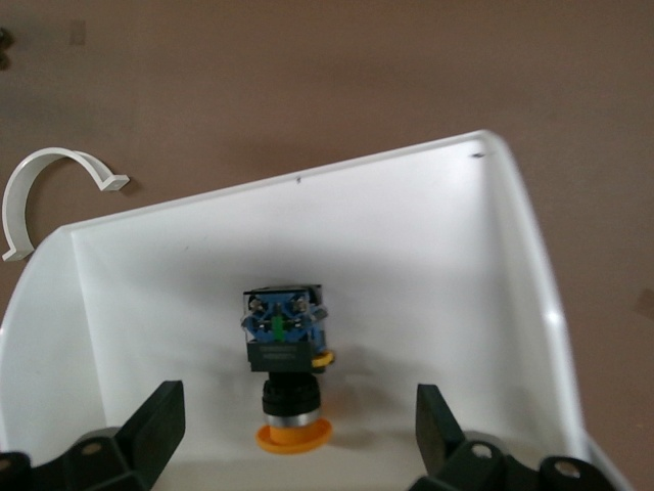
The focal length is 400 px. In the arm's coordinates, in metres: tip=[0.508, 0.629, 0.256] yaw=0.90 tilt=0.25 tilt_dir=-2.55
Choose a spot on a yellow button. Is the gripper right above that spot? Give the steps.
Yellow button: at (286, 358)
Where the gripper would land: (322, 365)
Error right in the picture: about -0.017 m
Error up in the picture: about 0.005 m
Picture right, in the arm's axes = (cos(yaw), sin(yaw)) = (cos(0.90), sin(0.90)) = (0.622, 0.783)
Picture up, in the arm's axes = (-sin(yaw), cos(yaw)) = (-0.783, 0.622)
Move = error right * picture right + error up * picture up = -0.017 * (0.622, 0.783) + 0.005 * (-0.783, 0.622) = (-0.014, -0.010) m
New position = tip + move = (0.508, 0.629) + (-0.014, -0.010) = (0.494, 0.619) m
Distance to move = sqrt((-0.014)^2 + (-0.010)^2) = 0.017 m
Lined up (within 0.02 m)? 0.017 < 0.02, so yes
